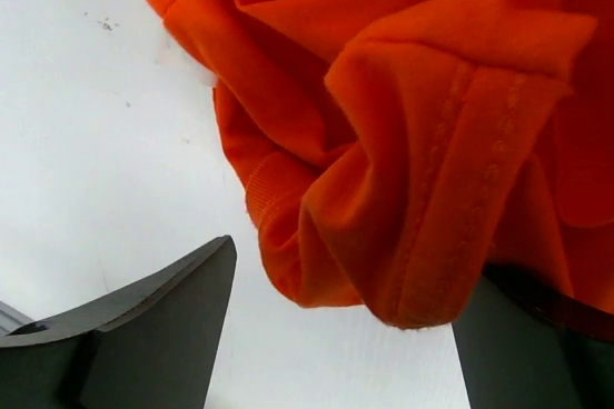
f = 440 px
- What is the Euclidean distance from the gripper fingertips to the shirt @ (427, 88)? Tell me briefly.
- Distance is 85 millimeters.
